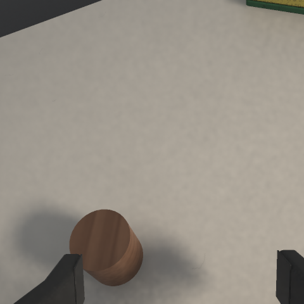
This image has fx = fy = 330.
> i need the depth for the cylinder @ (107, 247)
Around 0.174 m.
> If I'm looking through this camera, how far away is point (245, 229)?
Around 0.197 m.
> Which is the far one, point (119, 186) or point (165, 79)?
Point (165, 79).
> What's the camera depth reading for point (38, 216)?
Around 0.231 m.
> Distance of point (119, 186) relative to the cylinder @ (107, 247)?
Around 0.063 m.
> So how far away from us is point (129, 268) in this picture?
Around 0.183 m.
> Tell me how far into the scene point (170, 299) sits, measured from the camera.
Around 0.183 m.
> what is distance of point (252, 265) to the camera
Around 0.185 m.
